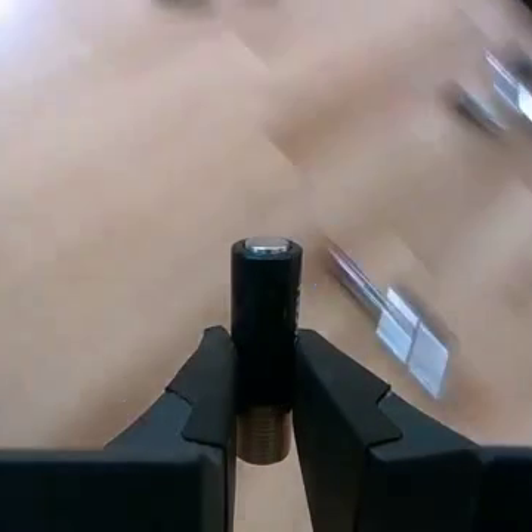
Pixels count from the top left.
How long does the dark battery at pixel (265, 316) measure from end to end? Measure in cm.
4.6 centimeters

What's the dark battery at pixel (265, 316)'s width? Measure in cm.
1.2 centimeters

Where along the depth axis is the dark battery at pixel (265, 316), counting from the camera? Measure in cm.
9.1 centimeters

